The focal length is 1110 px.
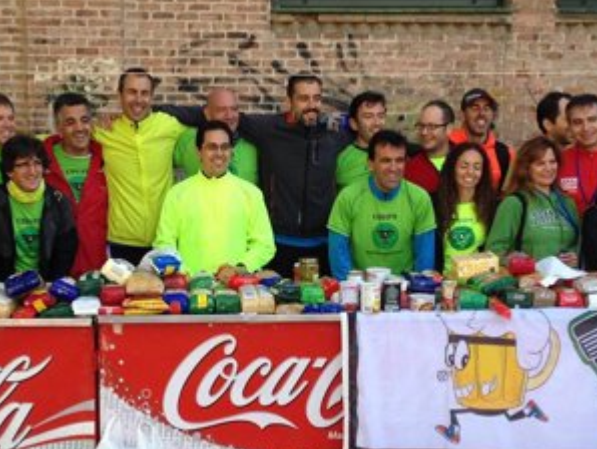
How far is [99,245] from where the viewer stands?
6.85m

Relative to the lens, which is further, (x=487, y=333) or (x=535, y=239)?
(x=535, y=239)

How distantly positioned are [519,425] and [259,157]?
111 inches

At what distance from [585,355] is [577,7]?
5.15 meters

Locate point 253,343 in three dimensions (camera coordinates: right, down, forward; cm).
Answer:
(-22, 58, 536)

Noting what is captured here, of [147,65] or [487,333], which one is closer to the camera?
[487,333]

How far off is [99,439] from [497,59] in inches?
216

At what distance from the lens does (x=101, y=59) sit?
8.95m

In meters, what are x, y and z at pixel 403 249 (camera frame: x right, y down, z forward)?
(0.60, 0.15, 6.36)

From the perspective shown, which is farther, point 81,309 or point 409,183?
point 409,183

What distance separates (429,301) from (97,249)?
236cm

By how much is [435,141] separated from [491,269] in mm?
1701

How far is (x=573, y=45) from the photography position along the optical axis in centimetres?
956

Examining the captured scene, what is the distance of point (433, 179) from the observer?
23.7 feet

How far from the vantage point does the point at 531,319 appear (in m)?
5.35

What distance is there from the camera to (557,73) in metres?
9.52

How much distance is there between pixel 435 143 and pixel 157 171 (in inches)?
71.9

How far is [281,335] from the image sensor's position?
211 inches

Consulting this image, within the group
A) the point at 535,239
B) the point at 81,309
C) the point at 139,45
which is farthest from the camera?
the point at 139,45

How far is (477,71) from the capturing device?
9.46 metres

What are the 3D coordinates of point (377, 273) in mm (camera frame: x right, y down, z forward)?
(400, 251, 5648)

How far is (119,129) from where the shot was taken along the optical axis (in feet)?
23.6

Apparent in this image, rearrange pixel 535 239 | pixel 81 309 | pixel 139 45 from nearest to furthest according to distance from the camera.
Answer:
pixel 81 309
pixel 535 239
pixel 139 45
